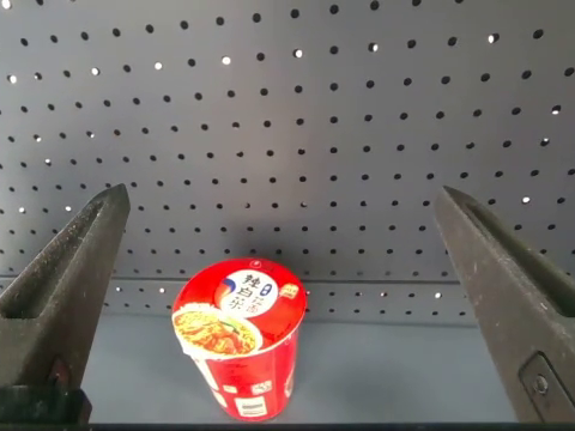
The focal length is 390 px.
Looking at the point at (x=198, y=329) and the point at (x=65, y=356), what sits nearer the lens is the point at (x=65, y=356).
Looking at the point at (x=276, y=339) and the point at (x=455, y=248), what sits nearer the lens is the point at (x=455, y=248).
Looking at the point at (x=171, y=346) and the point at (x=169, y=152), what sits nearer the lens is the point at (x=169, y=152).
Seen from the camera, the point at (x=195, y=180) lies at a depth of 12.9 in.
